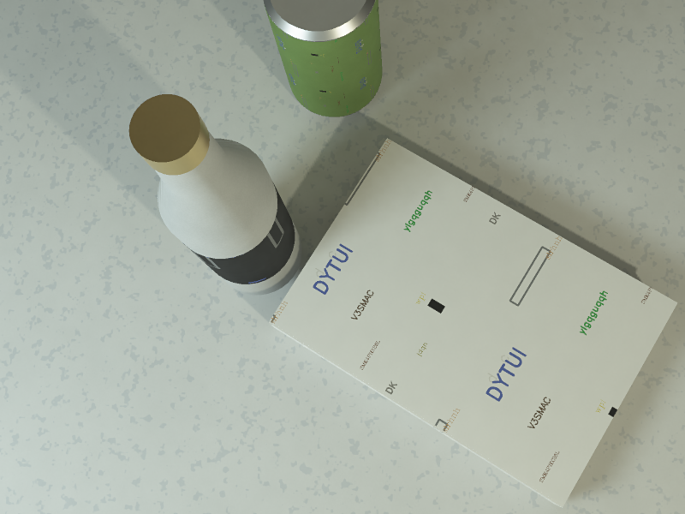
How long would a straight line from the can at (329,51) to the bottle at (217,197) be? [cm] -> 13.7
Give me the range from the camera to the book at (474,319). [cm] -> 52.7
How far is the bottle at (217,197) from where the picture was taken? [cm] -> 39.9
In this picture, how far from the camera is the spot at pixel (499,313)? [cm] -> 52.7
